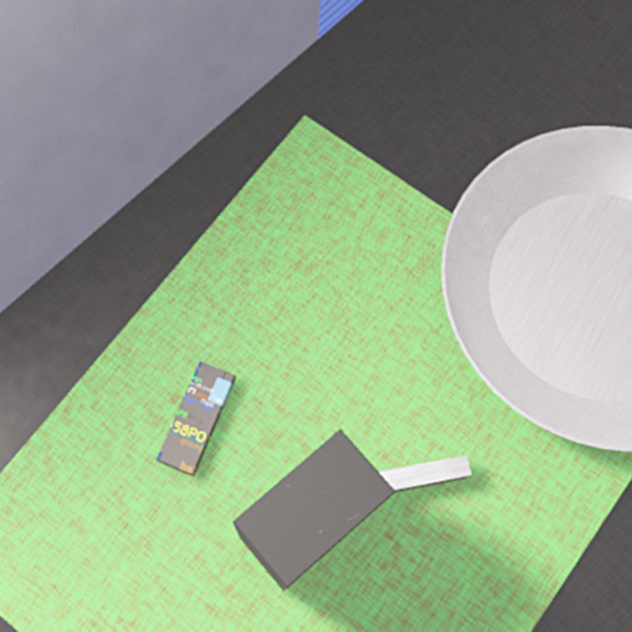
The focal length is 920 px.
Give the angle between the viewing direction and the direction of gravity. About 18°.
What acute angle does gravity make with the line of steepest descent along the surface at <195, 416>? About 90°.
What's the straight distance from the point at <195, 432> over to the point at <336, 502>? About 15.6 centimetres.
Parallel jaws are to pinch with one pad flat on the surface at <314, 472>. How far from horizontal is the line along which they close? About 90°.
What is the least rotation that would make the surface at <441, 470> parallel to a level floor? About 0°.
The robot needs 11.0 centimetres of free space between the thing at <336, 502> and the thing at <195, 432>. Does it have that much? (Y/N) N.
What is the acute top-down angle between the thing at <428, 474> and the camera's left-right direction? About 12°.
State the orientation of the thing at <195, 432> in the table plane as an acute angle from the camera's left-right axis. About 69°.
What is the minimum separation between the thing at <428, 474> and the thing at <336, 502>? About 0.5 centimetres.
